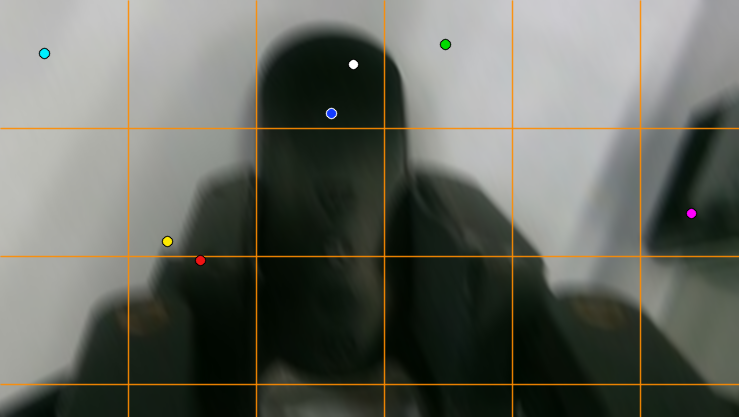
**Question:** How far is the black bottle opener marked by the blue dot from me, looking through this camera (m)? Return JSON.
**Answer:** {"result_m": 0.096}

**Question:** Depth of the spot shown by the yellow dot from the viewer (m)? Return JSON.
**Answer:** {"result_m": 0.110}

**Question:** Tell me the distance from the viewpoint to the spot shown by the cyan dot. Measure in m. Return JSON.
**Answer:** {"result_m": 0.116}

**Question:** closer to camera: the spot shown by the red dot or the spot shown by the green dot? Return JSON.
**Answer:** {"result": "spot shown by the red dot"}

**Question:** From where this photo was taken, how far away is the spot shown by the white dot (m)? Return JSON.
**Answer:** {"result_m": 0.099}

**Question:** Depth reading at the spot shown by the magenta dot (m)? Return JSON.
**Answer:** {"result_m": 0.098}

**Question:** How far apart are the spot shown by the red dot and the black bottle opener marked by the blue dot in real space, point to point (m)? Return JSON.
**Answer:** {"result_m": 0.036}

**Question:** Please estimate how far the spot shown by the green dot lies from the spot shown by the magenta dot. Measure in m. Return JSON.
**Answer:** {"result_m": 0.053}

